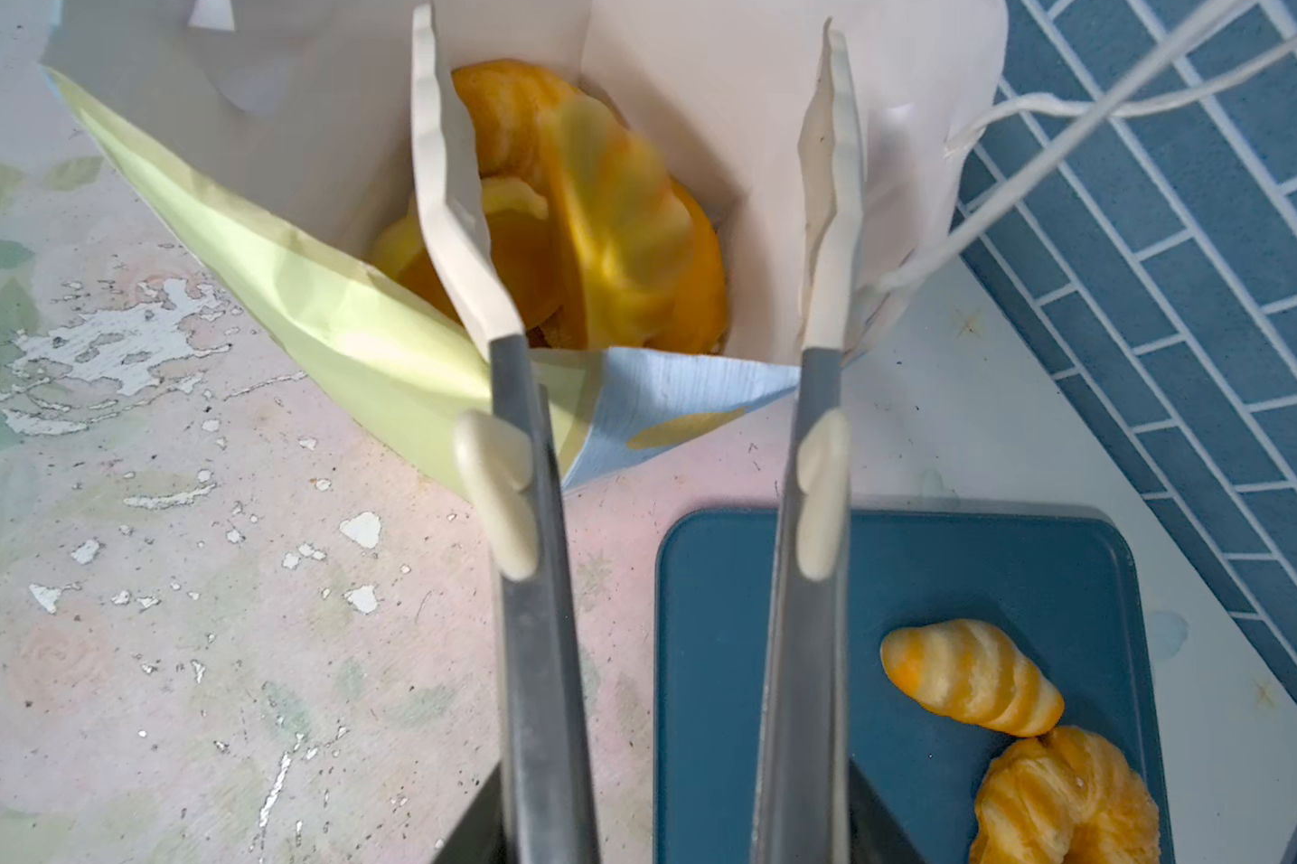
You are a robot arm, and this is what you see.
[request] Where in the image do you see a small ridged roll, and how far from the camera (in centimetres)? If something is missing from the image, reply 'null'.
[reply] (969, 675), 38.0 cm
